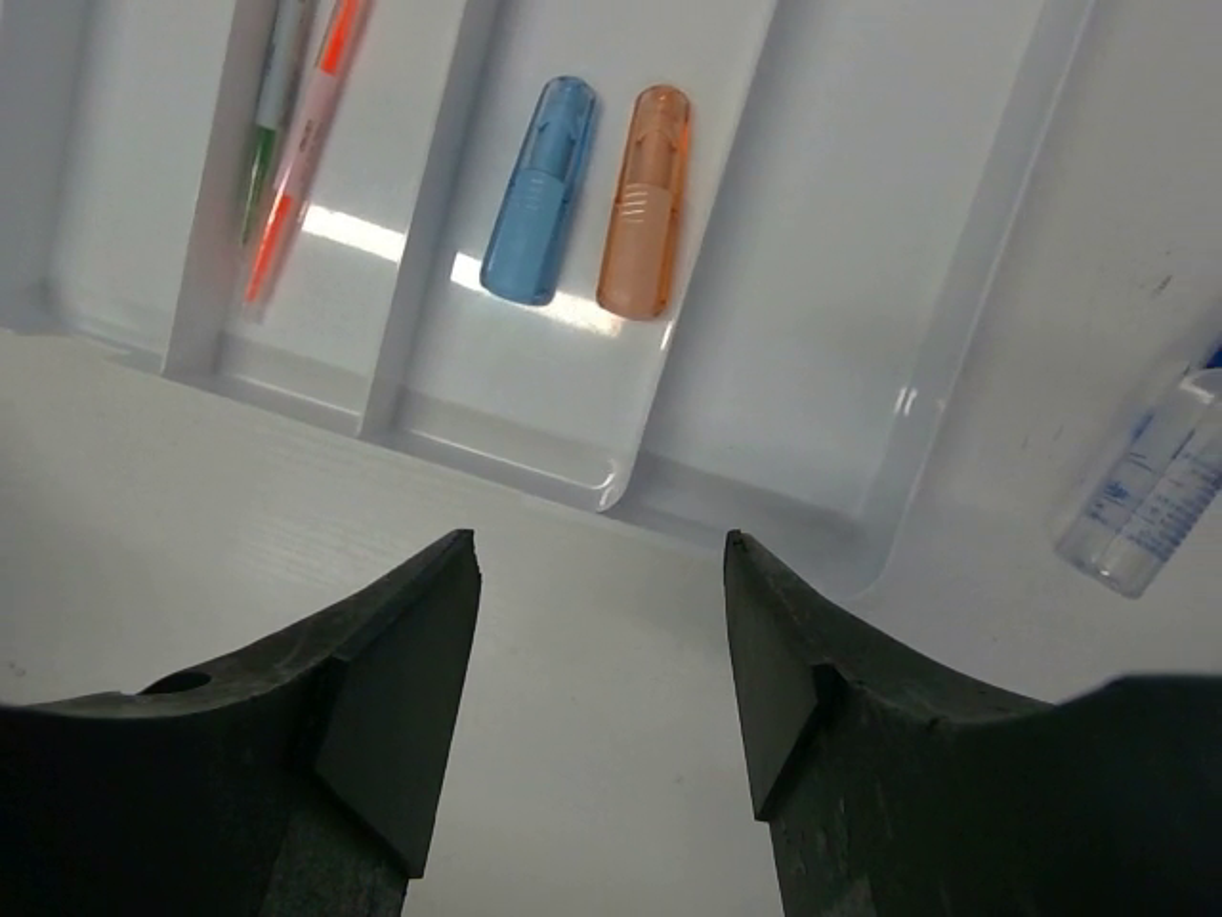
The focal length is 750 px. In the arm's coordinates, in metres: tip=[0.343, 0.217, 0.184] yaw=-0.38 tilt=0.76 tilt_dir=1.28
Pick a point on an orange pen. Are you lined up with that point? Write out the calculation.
Orange pen: at (308, 163)
Where the gripper would land if lowered vertically: (650, 456)
Offset right in the image ~ -0.134 m
Offset up in the image ~ 0.117 m
Image right, in the arm's axes = (cos(yaw), sin(yaw)) = (cos(-0.38), sin(-0.38)) = (0.929, -0.371)
Image up, in the arm's axes = (-sin(yaw), cos(yaw)) = (0.371, 0.929)
Move = offset right * image right + offset up * image up = -0.134 * (0.929, -0.371) + 0.117 * (0.371, 0.929) = (-0.081, 0.158) m
New position = tip + move = (0.343, 0.217) + (-0.081, 0.158) = (0.262, 0.375) m
Distance to move = sqrt((-0.081)**2 + 0.158**2) = 0.178 m
Lined up (within 0.02 m)? 0.178 >= 0.02, so no
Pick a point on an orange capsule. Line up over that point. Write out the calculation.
Orange capsule: at (644, 199)
Where the gripper would land if lowered vertically: (650, 456)
Offset right in the image ~ -0.001 m
Offset up in the image ~ 0.099 m
Image right, in the arm's axes = (cos(yaw), sin(yaw)) = (cos(-0.38), sin(-0.38)) = (0.929, -0.371)
Image up, in the arm's axes = (-sin(yaw), cos(yaw)) = (0.371, 0.929)
Move = offset right * image right + offset up * image up = -0.001 * (0.929, -0.371) + 0.099 * (0.371, 0.929) = (0.036, 0.092) m
New position = tip + move = (0.343, 0.217) + (0.036, 0.092) = (0.379, 0.309) m
Distance to move = sqrt(0.036**2 + 0.092**2) = 0.099 m
Lined up before moving (within 0.02 m)? 0.099 >= 0.02, so no
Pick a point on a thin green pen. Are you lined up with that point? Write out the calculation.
Thin green pen: at (266, 146)
Where the gripper would land if lowered vertically: (650, 456)
Offset right in the image ~ -0.149 m
Offset up in the image ~ 0.122 m
Image right, in the arm's axes = (cos(yaw), sin(yaw)) = (cos(-0.38), sin(-0.38)) = (0.929, -0.371)
Image up, in the arm's axes = (-sin(yaw), cos(yaw)) = (0.371, 0.929)
Move = offset right * image right + offset up * image up = -0.149 * (0.929, -0.371) + 0.122 * (0.371, 0.929) = (-0.093, 0.169) m
New position = tip + move = (0.343, 0.217) + (-0.093, 0.169) = (0.250, 0.386) m
Distance to move = sqrt((-0.093)**2 + 0.169**2) = 0.193 m
Lined up (within 0.02 m)? 0.193 >= 0.02, so no
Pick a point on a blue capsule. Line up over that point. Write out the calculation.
Blue capsule: at (541, 190)
Where the gripper would land if lowered vertically: (650, 456)
Offset right in the image ~ -0.040 m
Offset up in the image ~ 0.103 m
Image right, in the arm's axes = (cos(yaw), sin(yaw)) = (cos(-0.38), sin(-0.38)) = (0.929, -0.371)
Image up, in the arm's axes = (-sin(yaw), cos(yaw)) = (0.371, 0.929)
Move = offset right * image right + offset up * image up = -0.040 * (0.929, -0.371) + 0.103 * (0.371, 0.929) = (0.001, 0.111) m
New position = tip + move = (0.343, 0.217) + (0.001, 0.111) = (0.344, 0.328) m
Distance to move = sqrt(0.001**2 + 0.111**2) = 0.111 m
Lined up before moving (within 0.02 m)? 0.111 >= 0.02, so no
